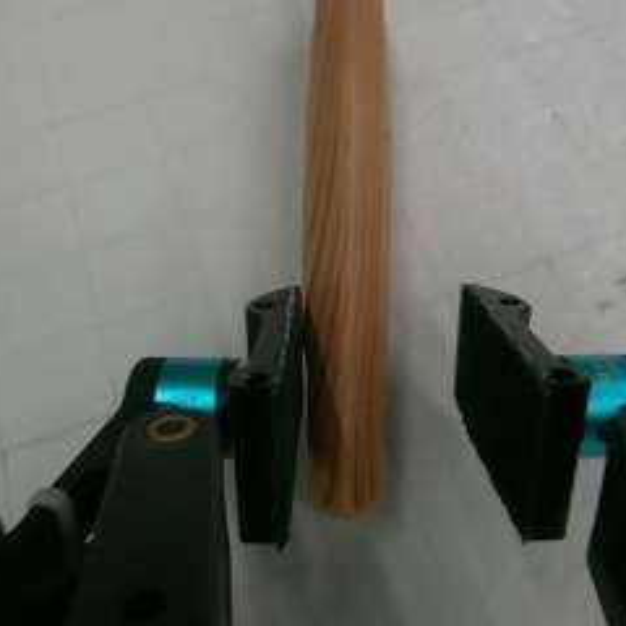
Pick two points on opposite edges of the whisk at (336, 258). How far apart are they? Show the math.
Actual size ≈ 1.5 cm
Opposite edges: (303, 258), (387, 258)
Size in the image = 387 − 303 = 84 px
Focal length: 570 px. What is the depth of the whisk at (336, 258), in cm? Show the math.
Distance = focal length × actual size / size in the image = 570 × 1.5 / 84 = 10.2 cm
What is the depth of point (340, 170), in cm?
10.7
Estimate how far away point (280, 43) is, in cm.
15.3
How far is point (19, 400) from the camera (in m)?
0.113
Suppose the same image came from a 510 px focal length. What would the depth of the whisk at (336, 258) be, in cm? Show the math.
Distance = focal length × actual size / size in the image = 510 × 1.5 / 84 = 9.1 cm
